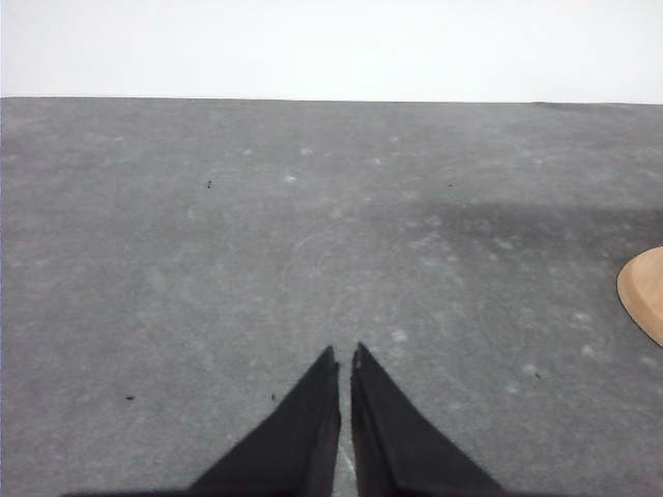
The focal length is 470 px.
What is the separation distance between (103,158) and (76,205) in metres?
0.10

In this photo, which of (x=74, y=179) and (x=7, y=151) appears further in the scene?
(x=7, y=151)

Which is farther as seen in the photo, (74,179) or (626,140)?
(626,140)

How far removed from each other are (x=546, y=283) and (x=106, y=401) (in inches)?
11.53

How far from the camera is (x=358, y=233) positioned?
39.2 centimetres

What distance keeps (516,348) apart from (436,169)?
266 mm

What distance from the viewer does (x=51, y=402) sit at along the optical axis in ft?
0.80

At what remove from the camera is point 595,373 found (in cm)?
27.3

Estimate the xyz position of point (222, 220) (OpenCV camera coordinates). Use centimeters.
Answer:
(-10.5, -2.4, 40.3)

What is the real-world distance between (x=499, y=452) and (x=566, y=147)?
1.495 ft

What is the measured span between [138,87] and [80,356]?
516mm

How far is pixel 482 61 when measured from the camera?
2.261 ft

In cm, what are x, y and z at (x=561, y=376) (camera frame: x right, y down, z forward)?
(12.4, 7.3, 27.0)

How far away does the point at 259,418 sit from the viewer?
23.9 centimetres

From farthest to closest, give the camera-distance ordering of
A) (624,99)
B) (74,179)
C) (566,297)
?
(624,99) → (74,179) → (566,297)

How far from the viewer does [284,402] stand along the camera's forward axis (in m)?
0.10

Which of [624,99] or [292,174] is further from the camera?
[624,99]

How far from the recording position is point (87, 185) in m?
0.45

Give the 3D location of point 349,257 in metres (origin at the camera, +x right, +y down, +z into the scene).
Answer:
(0.004, 0.007, 0.363)

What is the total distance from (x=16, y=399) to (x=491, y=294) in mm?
290

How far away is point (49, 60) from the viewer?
0.64 metres

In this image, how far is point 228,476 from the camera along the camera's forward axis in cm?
7.1

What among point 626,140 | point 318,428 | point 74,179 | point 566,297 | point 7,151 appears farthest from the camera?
point 626,140
